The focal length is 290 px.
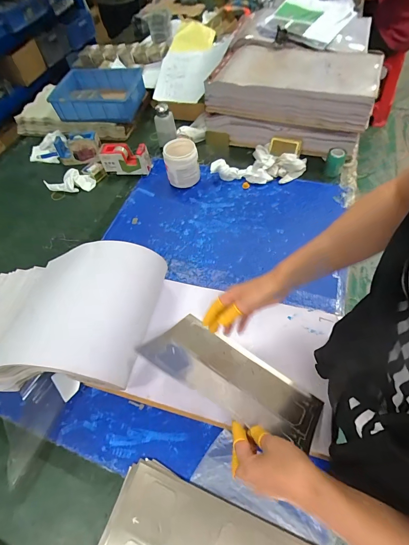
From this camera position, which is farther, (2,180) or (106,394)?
(2,180)

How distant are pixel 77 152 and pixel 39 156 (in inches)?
5.93

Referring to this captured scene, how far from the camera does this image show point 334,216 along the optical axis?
2.502 feet

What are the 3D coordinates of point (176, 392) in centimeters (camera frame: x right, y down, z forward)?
(-5.2, 22.3, 54.3)

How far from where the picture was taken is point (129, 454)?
507 millimetres

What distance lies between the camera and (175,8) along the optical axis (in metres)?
1.454

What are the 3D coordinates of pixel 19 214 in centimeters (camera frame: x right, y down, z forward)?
(-57.5, -17.9, 90.3)

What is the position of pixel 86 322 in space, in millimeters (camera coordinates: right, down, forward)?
(-197, 84, 487)

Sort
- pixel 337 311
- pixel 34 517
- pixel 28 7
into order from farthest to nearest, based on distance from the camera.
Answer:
pixel 28 7
pixel 337 311
pixel 34 517

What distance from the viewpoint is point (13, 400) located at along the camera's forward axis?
57.1 centimetres

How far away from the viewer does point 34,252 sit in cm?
78.2

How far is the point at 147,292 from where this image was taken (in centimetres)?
56.0

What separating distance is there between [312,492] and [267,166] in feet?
2.548

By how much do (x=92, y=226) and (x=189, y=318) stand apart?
418mm

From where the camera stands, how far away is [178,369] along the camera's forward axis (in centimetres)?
48.8

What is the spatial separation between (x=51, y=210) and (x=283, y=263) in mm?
733

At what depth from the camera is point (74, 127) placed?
101.6 centimetres

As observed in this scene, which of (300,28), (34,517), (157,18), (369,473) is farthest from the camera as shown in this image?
(157,18)

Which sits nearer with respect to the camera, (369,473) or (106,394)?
(369,473)

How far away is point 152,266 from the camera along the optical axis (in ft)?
1.872

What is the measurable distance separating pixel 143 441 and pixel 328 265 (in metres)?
0.434

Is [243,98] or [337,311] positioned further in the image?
[243,98]

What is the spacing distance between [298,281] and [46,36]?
88.41 inches
